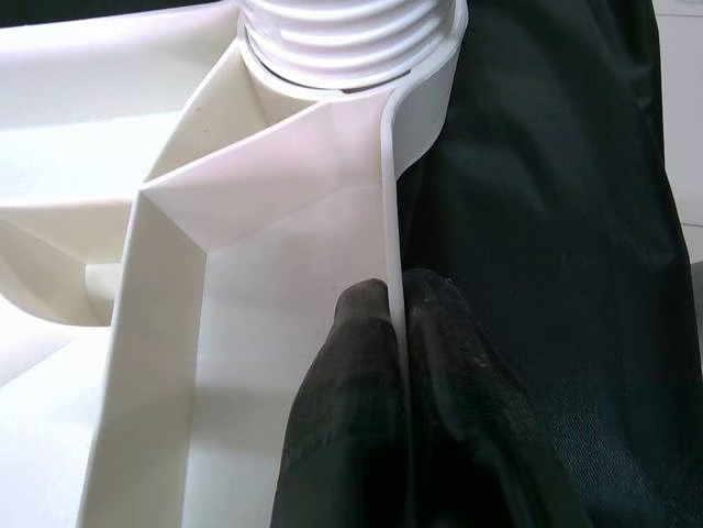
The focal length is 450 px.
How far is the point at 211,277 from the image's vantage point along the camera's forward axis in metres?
0.15

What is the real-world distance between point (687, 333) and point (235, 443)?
123 millimetres

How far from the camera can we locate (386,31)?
0.11 m

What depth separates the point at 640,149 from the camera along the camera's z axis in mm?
131

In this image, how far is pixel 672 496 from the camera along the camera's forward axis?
0.10 m

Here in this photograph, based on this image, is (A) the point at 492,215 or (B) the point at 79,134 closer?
(A) the point at 492,215

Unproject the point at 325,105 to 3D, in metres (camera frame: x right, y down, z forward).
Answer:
(-0.008, -0.040, 0.115)

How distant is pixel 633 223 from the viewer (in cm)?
12.3

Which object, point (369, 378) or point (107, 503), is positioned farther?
point (107, 503)

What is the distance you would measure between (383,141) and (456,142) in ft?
0.13

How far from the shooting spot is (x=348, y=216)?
0.14 m

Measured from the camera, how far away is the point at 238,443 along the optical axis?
126 mm

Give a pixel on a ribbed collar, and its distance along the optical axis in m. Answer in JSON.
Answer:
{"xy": [352, 44], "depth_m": 0.106}

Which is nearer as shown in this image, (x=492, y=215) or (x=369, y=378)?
(x=369, y=378)

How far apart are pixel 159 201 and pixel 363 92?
0.214 feet

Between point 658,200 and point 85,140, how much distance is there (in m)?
0.20

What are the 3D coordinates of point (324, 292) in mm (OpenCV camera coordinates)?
(-9, 9, 138)

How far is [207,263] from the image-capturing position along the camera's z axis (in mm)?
151
